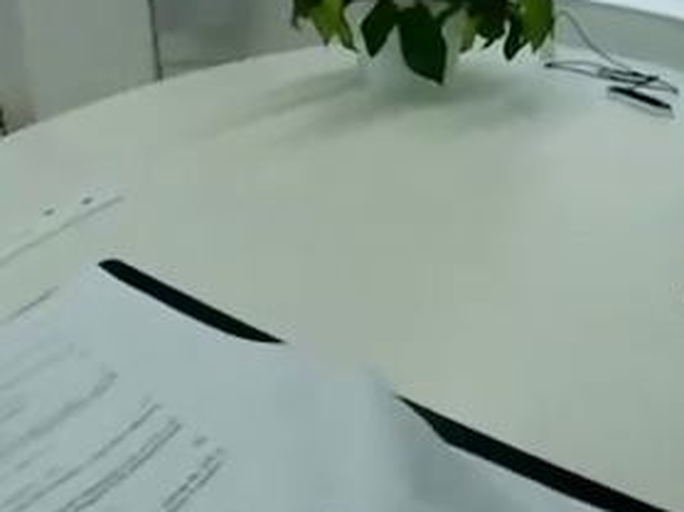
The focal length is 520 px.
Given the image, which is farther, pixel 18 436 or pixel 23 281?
pixel 23 281

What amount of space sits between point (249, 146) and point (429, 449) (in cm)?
39.0

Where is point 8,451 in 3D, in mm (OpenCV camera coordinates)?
(-128, 66, 156)

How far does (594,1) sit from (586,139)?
1.807 meters

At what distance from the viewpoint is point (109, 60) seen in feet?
8.150

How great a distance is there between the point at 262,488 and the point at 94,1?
286.1cm

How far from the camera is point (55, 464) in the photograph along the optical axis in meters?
0.150

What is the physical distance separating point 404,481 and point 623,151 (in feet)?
1.459

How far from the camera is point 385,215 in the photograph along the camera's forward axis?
32.2 centimetres

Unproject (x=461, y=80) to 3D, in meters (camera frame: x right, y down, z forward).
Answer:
(0.178, -0.280, 0.765)

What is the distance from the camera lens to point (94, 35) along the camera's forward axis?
2.347m

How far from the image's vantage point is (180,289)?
260 millimetres

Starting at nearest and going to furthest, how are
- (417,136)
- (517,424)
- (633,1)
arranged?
(517,424), (417,136), (633,1)

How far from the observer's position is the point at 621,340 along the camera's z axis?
0.663 feet

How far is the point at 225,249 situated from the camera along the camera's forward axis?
294 millimetres

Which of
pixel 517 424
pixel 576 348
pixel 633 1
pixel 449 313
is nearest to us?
pixel 517 424

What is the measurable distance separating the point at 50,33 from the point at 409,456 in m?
2.757

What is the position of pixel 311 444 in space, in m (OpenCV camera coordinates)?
(-0.010, 0.058, 0.154)

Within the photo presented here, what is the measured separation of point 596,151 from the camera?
446mm

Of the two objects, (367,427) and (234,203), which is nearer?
(367,427)

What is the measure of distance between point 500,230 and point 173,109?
56.2cm

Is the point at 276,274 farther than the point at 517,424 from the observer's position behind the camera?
Yes

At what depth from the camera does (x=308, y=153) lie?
1.461 feet
